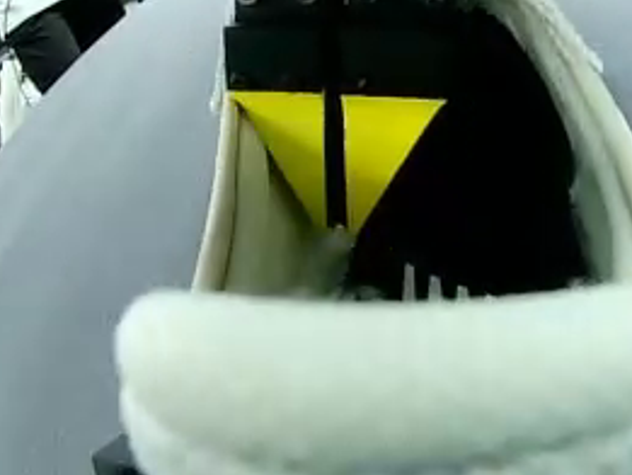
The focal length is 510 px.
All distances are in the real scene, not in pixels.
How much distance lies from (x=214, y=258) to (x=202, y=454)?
0.142ft

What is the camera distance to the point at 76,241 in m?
0.259

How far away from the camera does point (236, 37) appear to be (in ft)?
0.309

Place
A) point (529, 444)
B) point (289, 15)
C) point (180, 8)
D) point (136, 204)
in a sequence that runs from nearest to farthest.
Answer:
point (529, 444) → point (289, 15) → point (136, 204) → point (180, 8)

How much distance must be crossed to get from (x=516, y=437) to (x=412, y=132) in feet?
0.232

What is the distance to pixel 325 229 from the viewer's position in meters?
0.117

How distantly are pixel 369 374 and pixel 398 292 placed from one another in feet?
0.278

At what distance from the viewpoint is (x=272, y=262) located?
10.2 centimetres

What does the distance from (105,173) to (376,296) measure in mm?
238

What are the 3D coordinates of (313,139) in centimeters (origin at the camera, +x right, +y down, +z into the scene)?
(-0.1, -2.0, 10.3)

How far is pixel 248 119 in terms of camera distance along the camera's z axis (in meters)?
0.103

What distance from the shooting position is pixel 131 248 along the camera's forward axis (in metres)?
0.236

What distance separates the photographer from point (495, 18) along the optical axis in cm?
10.0

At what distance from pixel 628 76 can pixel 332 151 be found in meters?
0.197

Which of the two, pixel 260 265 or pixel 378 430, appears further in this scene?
pixel 260 265

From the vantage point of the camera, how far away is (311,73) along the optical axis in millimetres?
95

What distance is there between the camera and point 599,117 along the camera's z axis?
78 millimetres

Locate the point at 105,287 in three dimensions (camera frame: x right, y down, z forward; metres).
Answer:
(-0.100, 0.023, 0.222)

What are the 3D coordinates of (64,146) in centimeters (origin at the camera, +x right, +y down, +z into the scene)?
(-20.2, -6.6, 36.0)

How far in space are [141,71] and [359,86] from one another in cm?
38.1

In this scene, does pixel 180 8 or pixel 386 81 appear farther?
pixel 180 8

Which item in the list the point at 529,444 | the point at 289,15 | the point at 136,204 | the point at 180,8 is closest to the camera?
the point at 529,444
